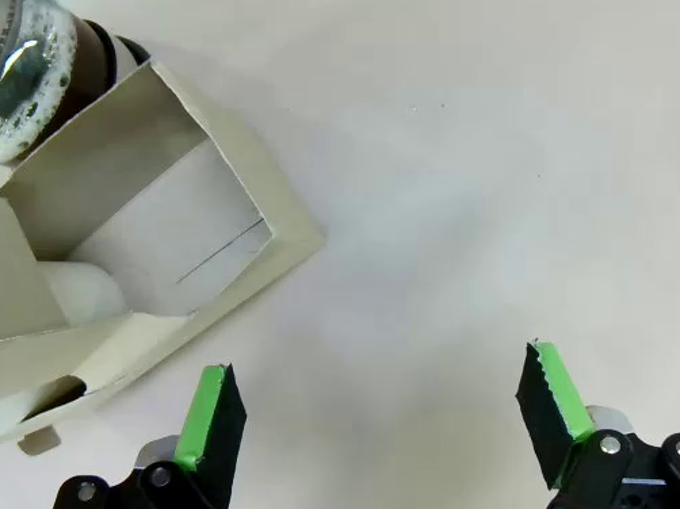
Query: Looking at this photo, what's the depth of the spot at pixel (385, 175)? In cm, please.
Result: 24.1
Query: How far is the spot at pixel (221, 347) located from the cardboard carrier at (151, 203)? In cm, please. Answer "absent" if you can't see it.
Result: 9.0
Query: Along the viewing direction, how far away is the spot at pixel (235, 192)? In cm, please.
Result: 25.4
